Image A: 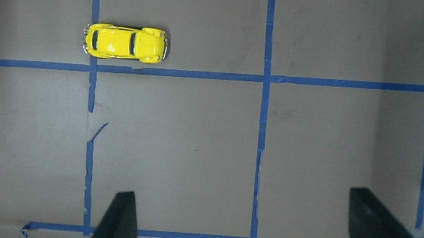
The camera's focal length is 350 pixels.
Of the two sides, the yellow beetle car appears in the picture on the left.
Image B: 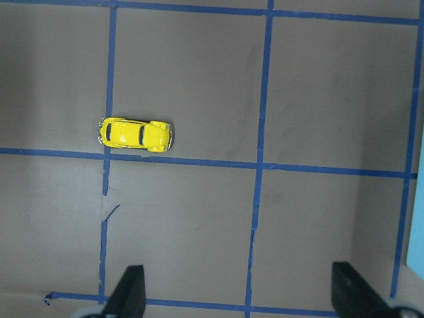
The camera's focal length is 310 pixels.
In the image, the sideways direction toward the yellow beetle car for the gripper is left.
